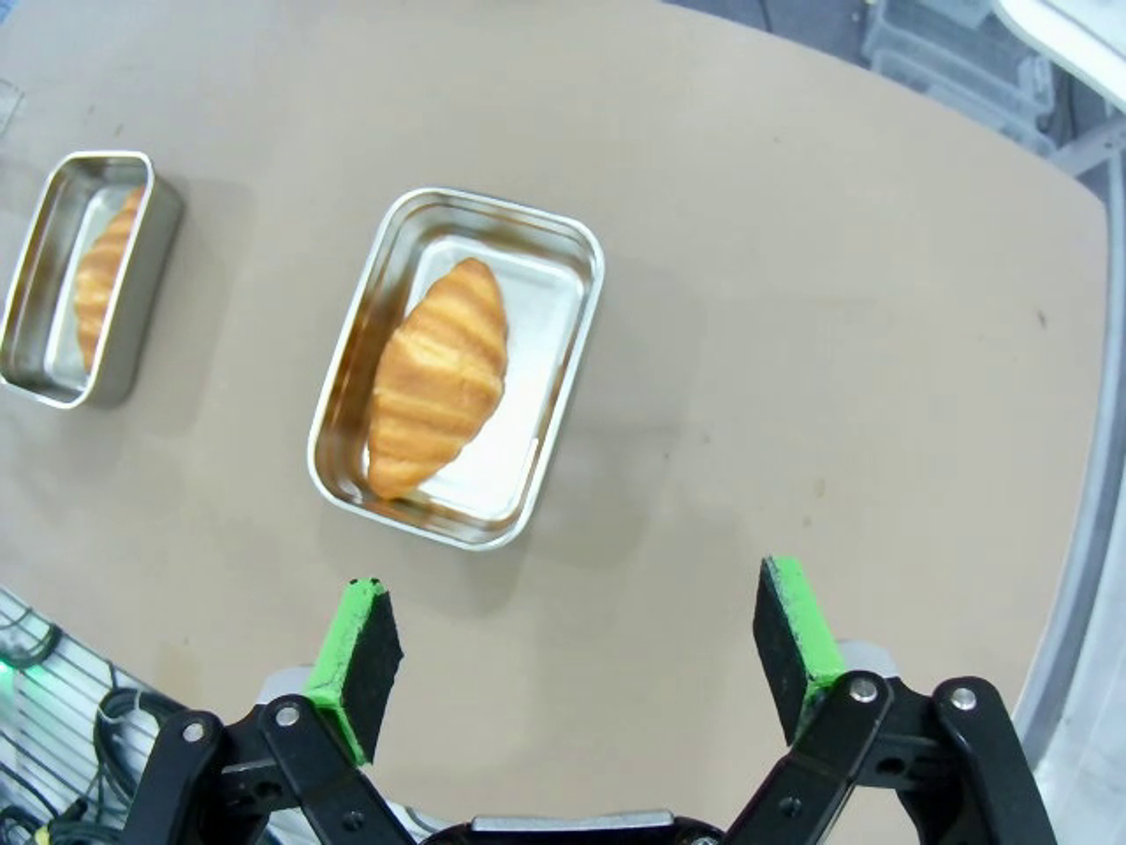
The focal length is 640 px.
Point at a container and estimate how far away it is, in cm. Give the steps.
Location: (546, 256)
Opposite edges: (403, 529), (505, 202)
Span in the image = √((505 − 403)² + (529 − 202)²) = 343 px
Actual span ≈ 19.0 cm
Distance = focal length × actual span / span in the image = 640 × 19.0 / 343 = 35.5 cm
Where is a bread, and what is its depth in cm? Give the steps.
Location: (444, 361)
Opposite edges: (369, 463), (502, 301)
Span in the image = √((502 − 369)² + (463 − 301)²) = 210 px
Actual span ≈ 12.0 cm
Distance = focal length × actual span / span in the image = 640 × 12.0 / 210 = 36.6 cm
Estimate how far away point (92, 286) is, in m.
0.35
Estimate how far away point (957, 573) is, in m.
0.37
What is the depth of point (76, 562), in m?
0.39
